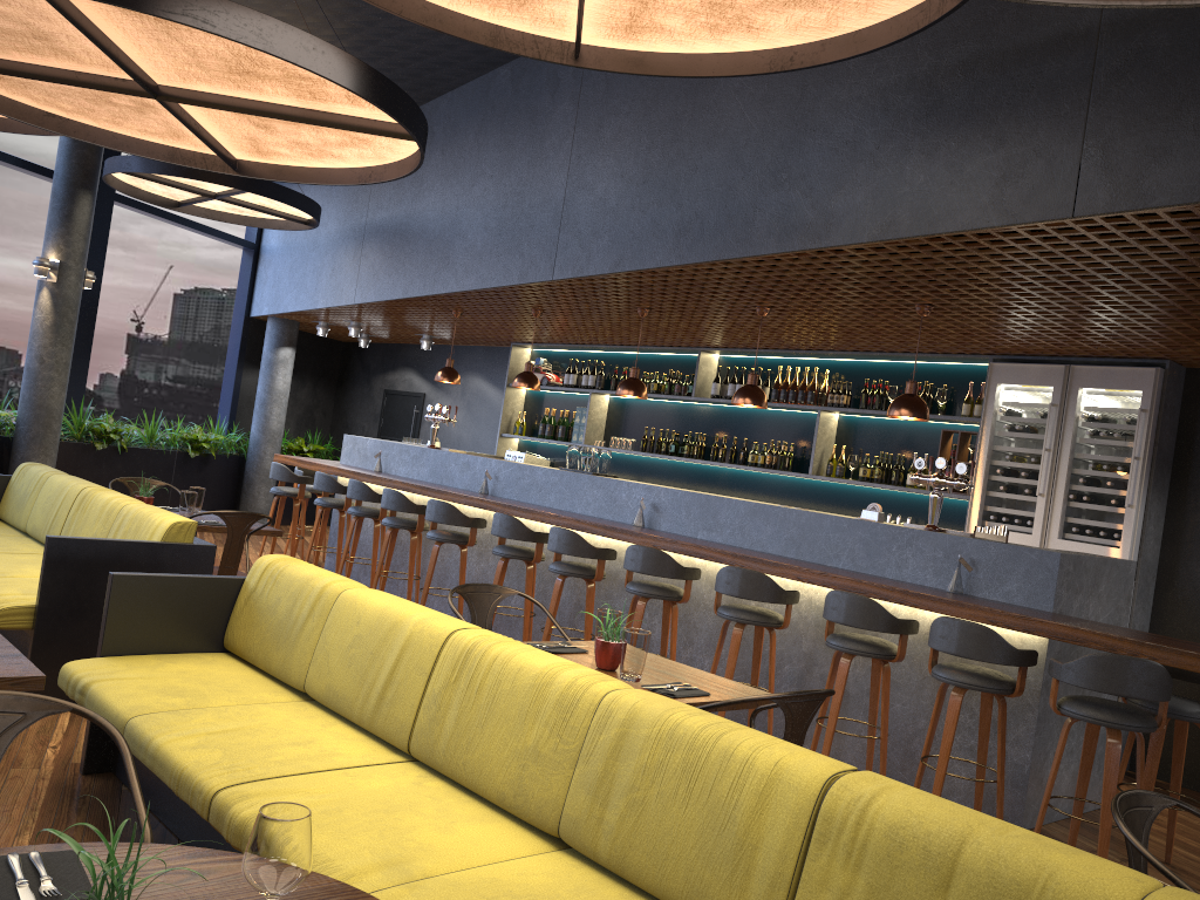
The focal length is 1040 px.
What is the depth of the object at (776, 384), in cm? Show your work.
Edges: (779, 365), (776, 402)
True size ≈ 32.8 cm
Size in pixels = √((779 - 776)² + (402 - 365)²) = 37 px
Depth = focal length × true size / size in pixels = 1040 × 32.8 / 37 = 921.9 cm
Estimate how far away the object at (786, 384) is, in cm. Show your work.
Edges: (788, 365), (786, 403)
True size ≈ 32.7 cm
Size in pixels = √((788 - 786)² + (403 - 365)²) = 38 px
Depth = focal length × true size / size in pixels = 1040 × 32.7 / 38 = 894.9 cm
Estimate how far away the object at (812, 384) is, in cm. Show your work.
Edges: (815, 367), (810, 405)
True size ≈ 32.2 cm
Size in pixels = √((815 - 810)² + (405 - 367)²) = 38 px
Depth = focal length × true size / size in pixels = 1040 × 32.2 / 38 = 881.3 cm
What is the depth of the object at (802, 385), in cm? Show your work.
Edges: (806, 367), (801, 404)
True size ≈ 32.1 cm
Size in pixels = √((806 - 801)² + (404 - 367)²) = 37 px
Depth = focal length × true size / size in pixels = 1040 × 32.1 / 37 = 902.3 cm
